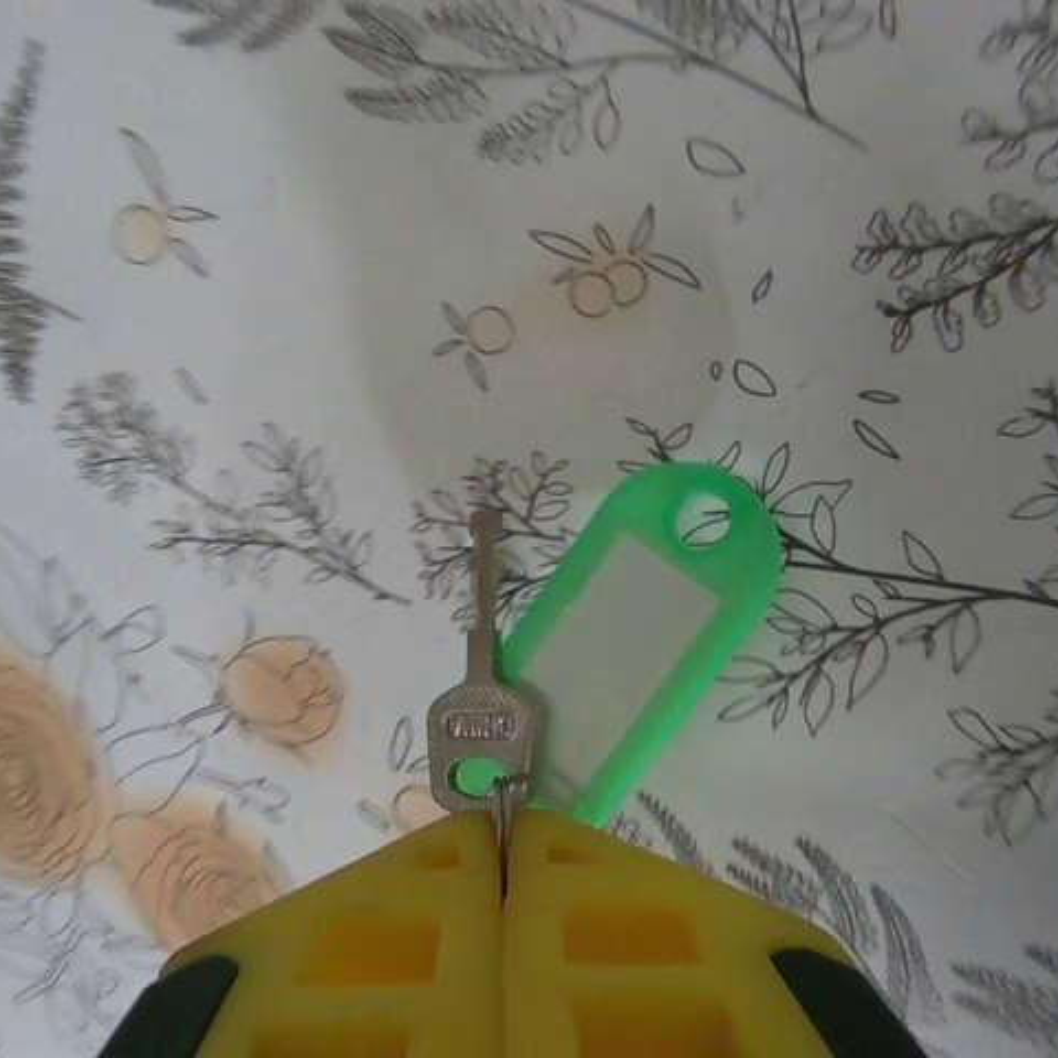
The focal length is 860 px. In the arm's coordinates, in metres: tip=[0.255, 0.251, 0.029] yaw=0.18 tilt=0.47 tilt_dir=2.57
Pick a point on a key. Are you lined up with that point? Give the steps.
Key: at (483, 662)
Spot straight below the gripper: (531, 814)
Gap right in the picture ≈ -0.006 m
Gap up in the picture ≈ 0.018 m
Picture right, in the arm's axes = (cos(yaw), sin(yaw)) = (cos(0.18), sin(0.18)) = (0.984, 0.179)
Picture up, in the arm's axes = (-sin(yaw), cos(yaw)) = (-0.179, 0.984)
Move = gap right * picture right + gap up * picture up = -0.006 * (0.984, 0.179) + 0.018 * (-0.179, 0.984) = (-0.009, 0.017) m
Goal = tip + move = (0.255, 0.251) + (-0.009, 0.017) = (0.246, 0.268) m
Distance to move = sqrt((-0.009)^2 + 0.017^2) = 0.019 m
Lined up (within 0.02 m)? 0.019 < 0.02, so yes
